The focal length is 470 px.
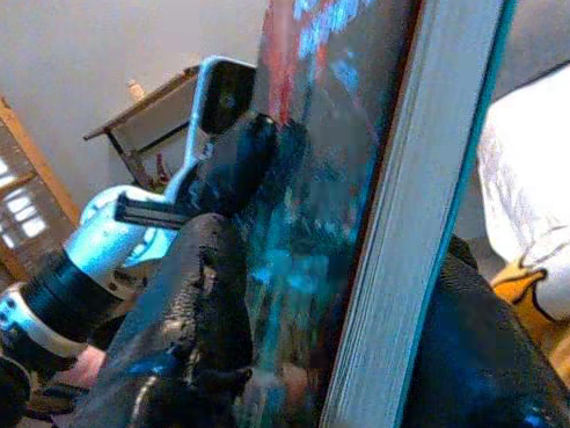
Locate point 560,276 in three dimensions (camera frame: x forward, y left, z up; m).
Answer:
(0.412, -0.237, -0.054)

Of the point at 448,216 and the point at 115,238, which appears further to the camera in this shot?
the point at 115,238

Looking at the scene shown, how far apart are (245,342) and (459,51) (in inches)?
1.98

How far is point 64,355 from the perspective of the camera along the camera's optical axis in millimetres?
314

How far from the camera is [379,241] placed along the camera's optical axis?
0.211 feet

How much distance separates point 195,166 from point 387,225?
0.189 metres

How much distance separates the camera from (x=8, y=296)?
31.5 centimetres

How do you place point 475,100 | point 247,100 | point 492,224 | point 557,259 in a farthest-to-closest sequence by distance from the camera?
1. point 492,224
2. point 557,259
3. point 247,100
4. point 475,100

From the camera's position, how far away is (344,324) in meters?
0.068

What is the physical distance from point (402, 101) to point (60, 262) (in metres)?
0.295

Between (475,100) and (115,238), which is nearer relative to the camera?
(475,100)

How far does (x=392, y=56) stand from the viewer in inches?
2.55

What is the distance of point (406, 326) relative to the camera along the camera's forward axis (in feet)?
0.214

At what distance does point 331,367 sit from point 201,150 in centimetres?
20.1

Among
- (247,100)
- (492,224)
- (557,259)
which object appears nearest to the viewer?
(247,100)

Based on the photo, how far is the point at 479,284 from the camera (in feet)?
0.245

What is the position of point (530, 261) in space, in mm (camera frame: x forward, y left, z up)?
(491, -252, -49)

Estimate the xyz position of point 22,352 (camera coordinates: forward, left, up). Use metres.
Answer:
(0.304, 0.170, -0.089)

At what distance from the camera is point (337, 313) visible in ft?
0.230

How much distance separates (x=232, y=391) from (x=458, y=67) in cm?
5.1

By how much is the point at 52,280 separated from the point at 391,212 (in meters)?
0.293

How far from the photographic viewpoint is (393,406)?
68mm

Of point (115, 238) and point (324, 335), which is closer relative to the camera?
point (324, 335)
